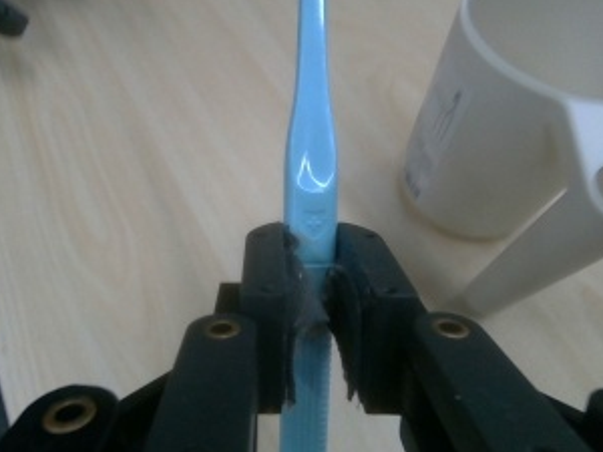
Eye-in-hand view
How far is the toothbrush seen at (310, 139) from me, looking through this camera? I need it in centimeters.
~9.3 centimeters
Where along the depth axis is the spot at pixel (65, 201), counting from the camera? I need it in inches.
~8.6 inches
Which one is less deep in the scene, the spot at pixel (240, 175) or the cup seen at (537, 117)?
the cup seen at (537, 117)
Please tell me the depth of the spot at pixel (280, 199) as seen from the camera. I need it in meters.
~0.227 meters
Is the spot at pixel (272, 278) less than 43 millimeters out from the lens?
no
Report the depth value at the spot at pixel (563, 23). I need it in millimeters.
~181 millimeters
